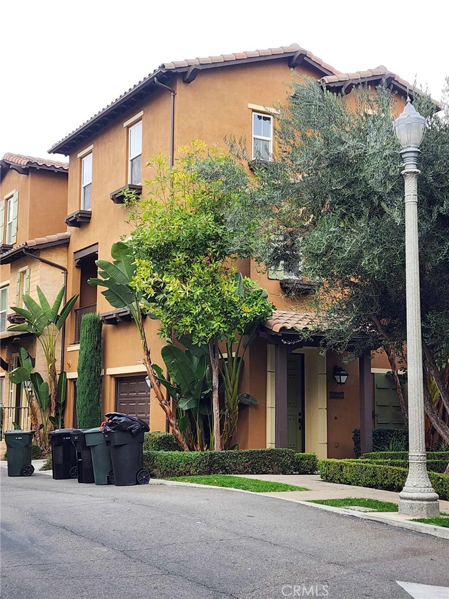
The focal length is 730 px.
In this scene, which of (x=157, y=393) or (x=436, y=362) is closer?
(x=436, y=362)

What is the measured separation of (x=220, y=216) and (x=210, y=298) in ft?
6.02

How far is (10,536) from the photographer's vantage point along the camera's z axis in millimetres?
8008

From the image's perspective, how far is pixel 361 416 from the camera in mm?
16391

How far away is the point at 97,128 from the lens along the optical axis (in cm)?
2148

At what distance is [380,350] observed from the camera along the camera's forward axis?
60.2ft

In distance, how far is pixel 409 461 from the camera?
932 cm

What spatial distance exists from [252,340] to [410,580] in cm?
942

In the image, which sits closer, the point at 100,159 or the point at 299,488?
the point at 299,488

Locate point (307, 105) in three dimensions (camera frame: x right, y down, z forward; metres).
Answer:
(1.35, -3.15, 11.90)

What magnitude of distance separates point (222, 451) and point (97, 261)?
5585 mm

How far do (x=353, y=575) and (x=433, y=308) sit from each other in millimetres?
5938

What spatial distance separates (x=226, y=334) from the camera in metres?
14.8

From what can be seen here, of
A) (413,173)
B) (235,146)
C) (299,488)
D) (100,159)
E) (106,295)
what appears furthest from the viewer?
(100,159)

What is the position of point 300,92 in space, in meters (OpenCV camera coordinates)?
(1.25, -3.41, 12.11)

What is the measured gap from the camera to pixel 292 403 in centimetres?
1762

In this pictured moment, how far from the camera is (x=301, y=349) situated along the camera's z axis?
17.6 m

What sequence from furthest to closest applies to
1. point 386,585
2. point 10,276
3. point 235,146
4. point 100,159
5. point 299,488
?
point 10,276, point 100,159, point 235,146, point 299,488, point 386,585

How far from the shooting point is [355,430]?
57.8 ft

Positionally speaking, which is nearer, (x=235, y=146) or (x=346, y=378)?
(x=235, y=146)

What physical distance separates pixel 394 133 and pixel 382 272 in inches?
81.9

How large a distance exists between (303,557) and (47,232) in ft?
65.9

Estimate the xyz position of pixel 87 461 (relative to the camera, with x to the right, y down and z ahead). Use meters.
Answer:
(-2.65, 3.14, 14.25)
